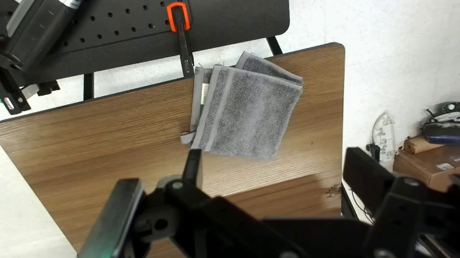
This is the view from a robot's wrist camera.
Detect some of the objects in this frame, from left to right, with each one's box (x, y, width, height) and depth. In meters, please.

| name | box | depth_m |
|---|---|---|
| orange and black clamp | [167, 2, 27, 76] | 0.383 |
| gray towel | [192, 65, 110, 94] | 0.461 |
| gray towel | [235, 51, 68, 35] | 0.440 |
| cardboard box | [393, 145, 67, 47] | 1.232 |
| brown paper roll | [404, 136, 39, 18] | 1.337 |

